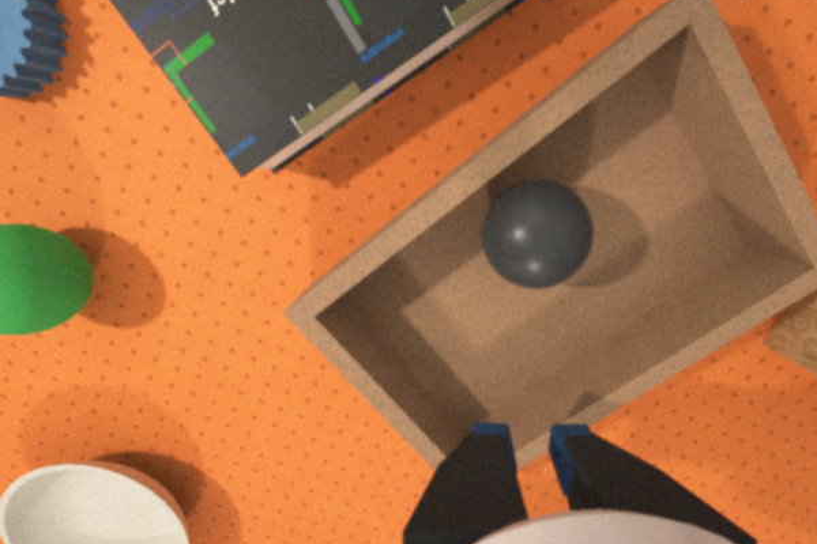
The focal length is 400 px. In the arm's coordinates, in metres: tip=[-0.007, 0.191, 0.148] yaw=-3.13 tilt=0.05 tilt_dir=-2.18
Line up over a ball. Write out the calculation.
Ball: pixel (537, 234)
Going straight down, the gripper lands at: (495, 338)
Gap right in the picture: about 0.006 m
Gap up in the picture: about 0.055 m
Picture right, in the arm's axes = (cos(yaw), sin(yaw)) = (cos(-3.13), sin(-3.13)) = (-1.000, -0.012)
Picture up, in the arm's axes = (-sin(yaw), cos(yaw)) = (0.012, -1.000)
Move = gap right * picture right + gap up * picture up = 0.006 * (-1.000, -0.012) + 0.055 * (0.012, -1.000) = (-0.005, -0.055) m
Goal = tip + move = (-0.007, 0.191) + (-0.005, -0.055) = (-0.012, 0.136) m
Distance to move = sqrt((-0.005)^2 + (-0.055)^2) = 0.055 m
Already lined up (within 0.02 m)? 0.055 >= 0.02, so no
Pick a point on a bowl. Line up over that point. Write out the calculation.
Bowl: pixel (95, 532)
Going straight down, the gripper lands at: (495, 338)
Gap right in the picture: about -0.210 m
Gap up in the picture: about -0.114 m
Picture right, in the arm's axes = (cos(yaw), sin(yaw)) = (cos(-3.13), sin(-3.13)) = (-1.000, -0.012)
Picture up, in the arm's axes = (-sin(yaw), cos(yaw)) = (0.012, -1.000)
Move = gap right * picture right + gap up * picture up = -0.210 * (-1.000, -0.012) + (-0.114) * (0.012, -1.000) = (0.209, 0.117) m
Goal = tip + move = (-0.007, 0.191) + (0.209, 0.117) = (0.202, 0.308) m
Distance to move = sqrt(0.209^2 + 0.117^2) = 0.240 m
Already lined up (within 0.02 m)? 0.240 >= 0.02, so no
